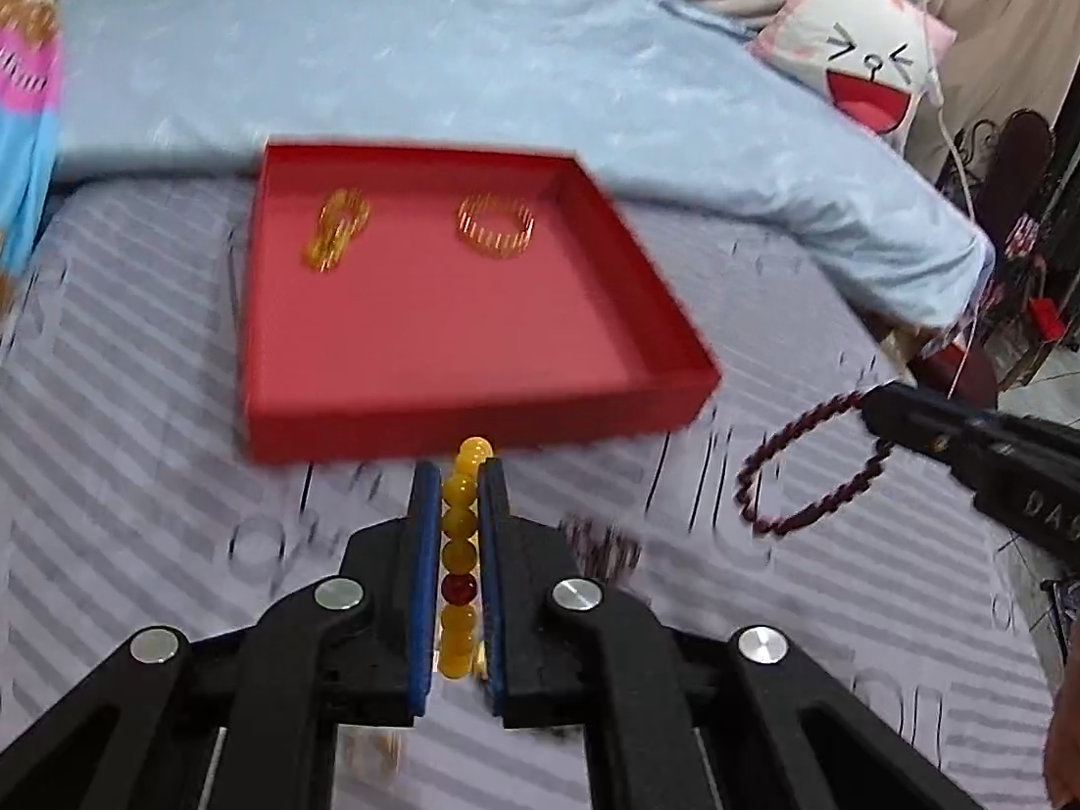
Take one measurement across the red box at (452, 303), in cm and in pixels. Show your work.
Real size ≈ 26.3 cm
Edge pixels: (247, 303), (676, 303)
Size in pixels = 676 - 247 = 429 px
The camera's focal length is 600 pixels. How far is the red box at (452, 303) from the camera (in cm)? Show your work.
Distance from the camera = focal length · real size / size in pixels = 600 · 26.3 / 429 = 36.8 cm
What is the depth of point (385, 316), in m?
0.366
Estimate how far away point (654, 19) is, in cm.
100.9
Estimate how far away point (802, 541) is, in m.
0.293
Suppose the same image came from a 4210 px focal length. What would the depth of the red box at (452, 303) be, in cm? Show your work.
Distance from the camera = focal length · real size / size in pixels = 4210 · 26.3 / 429 = 258.1 cm
